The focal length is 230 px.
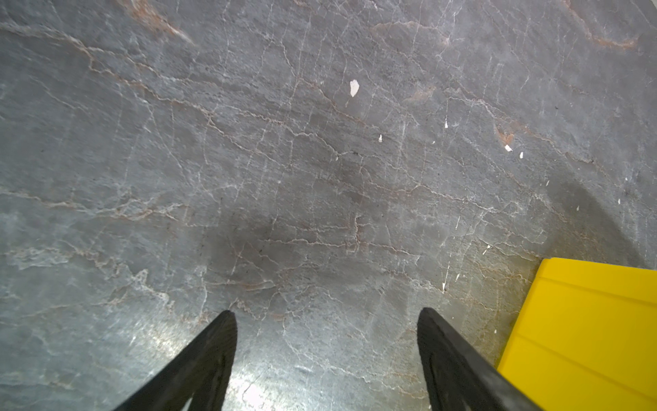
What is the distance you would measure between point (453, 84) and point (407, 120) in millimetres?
50

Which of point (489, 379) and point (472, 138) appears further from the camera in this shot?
point (472, 138)

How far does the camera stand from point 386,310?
141 mm

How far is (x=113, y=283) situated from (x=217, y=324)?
2.54 inches

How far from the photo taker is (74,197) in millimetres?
106

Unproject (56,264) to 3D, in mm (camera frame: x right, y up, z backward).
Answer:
(-121, -27, -102)

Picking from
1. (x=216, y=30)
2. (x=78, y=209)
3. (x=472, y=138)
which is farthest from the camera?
(x=472, y=138)

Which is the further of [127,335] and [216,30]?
[216,30]

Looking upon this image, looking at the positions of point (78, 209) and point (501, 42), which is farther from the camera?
point (501, 42)

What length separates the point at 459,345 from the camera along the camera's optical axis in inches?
2.86

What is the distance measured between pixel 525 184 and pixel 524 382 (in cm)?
12.7

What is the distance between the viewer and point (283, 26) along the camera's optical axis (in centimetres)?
13.9

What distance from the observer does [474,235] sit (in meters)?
0.16

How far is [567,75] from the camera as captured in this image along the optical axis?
0.21 metres

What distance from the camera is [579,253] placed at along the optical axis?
190mm

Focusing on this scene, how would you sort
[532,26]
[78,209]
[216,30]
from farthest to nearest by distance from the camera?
[532,26], [216,30], [78,209]

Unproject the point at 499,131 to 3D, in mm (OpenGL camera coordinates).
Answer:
(133, 49, -178)

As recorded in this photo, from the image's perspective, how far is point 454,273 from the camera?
15.6 centimetres

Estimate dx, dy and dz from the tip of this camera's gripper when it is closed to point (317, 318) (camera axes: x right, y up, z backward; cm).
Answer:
(-0.5, -1.2, -3.6)

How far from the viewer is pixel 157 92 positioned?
0.12m

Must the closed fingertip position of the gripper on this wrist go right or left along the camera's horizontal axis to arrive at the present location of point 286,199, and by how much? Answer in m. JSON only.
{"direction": "left", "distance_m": 0.023}

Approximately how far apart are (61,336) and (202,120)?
110 millimetres

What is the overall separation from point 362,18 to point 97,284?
20.3 centimetres

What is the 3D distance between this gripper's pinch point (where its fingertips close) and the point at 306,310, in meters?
0.04

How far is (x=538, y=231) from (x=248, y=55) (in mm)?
238

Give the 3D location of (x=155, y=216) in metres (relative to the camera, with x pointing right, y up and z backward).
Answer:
(-0.086, -0.008, -0.114)

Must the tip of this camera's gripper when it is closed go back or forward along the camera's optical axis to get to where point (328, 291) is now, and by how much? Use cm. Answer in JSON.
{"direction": "forward", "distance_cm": 3.9}
